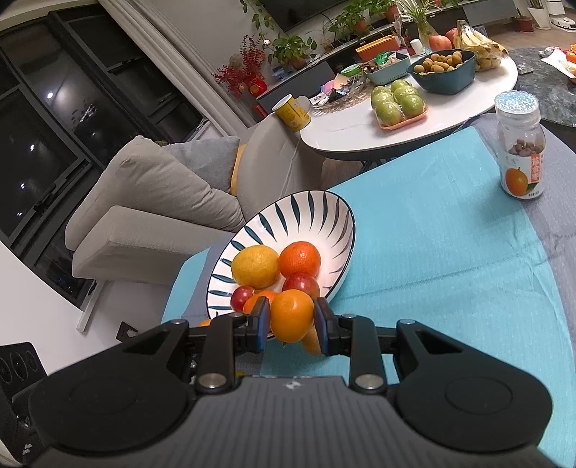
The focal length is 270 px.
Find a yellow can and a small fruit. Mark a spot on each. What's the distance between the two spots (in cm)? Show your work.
Yellow can: pixel (287, 108), depth: about 82.0 cm
Small fruit: pixel (292, 306), depth: about 14.0 cm
Gap in the image plane: about 47.1 cm
Depth gap = 82.0 - 14.0 = 68.0 cm
Straight-line distance = sqrt(gap in the image plane^2 + depth gap^2) = sqrt(47.1^2 + 68.0^2) = 82.7 cm
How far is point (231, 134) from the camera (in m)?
2.10
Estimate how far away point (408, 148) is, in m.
0.50
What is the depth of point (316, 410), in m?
0.04
